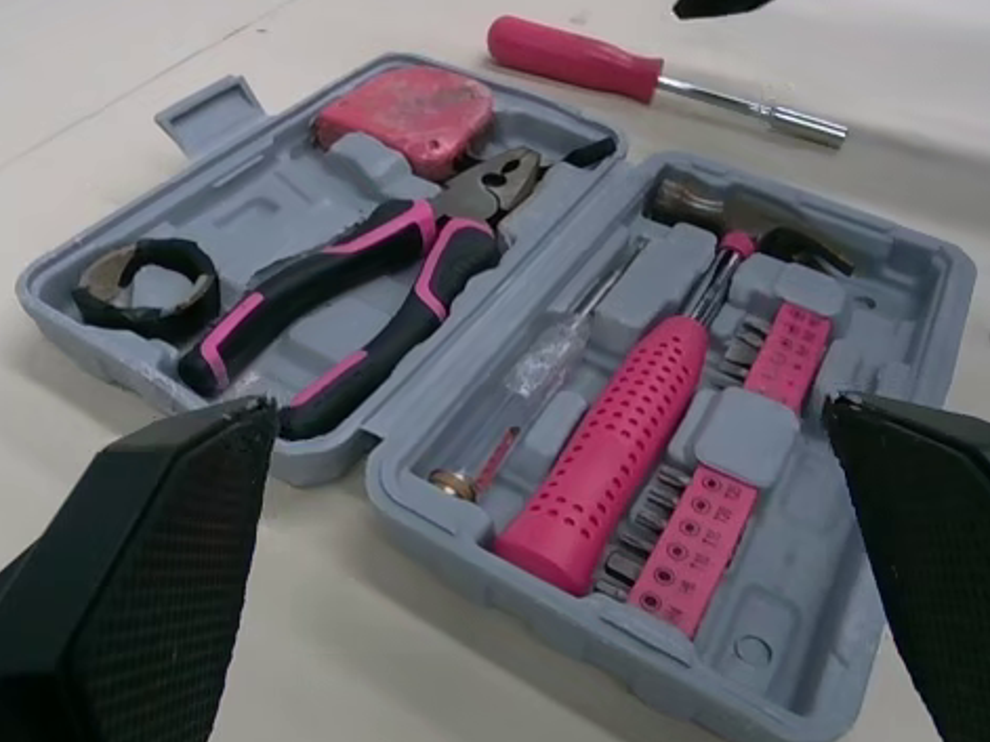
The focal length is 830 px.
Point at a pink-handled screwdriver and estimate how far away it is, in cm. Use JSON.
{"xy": [530, 47], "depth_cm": 38.6}
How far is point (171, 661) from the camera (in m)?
0.070
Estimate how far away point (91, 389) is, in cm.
22.2
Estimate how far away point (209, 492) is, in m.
0.079
